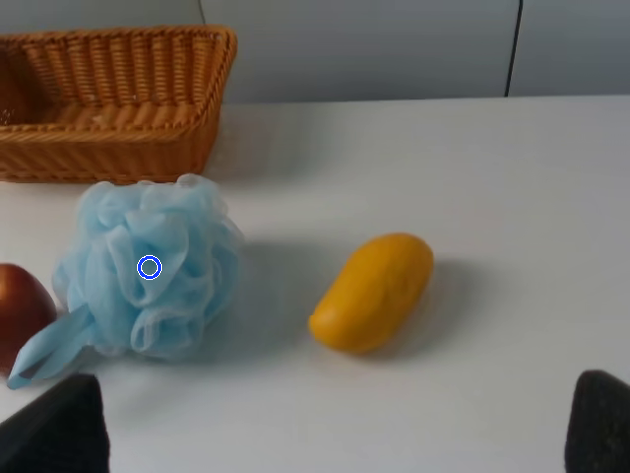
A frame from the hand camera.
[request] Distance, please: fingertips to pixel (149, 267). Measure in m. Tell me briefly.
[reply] 0.313 m from the fingertips.
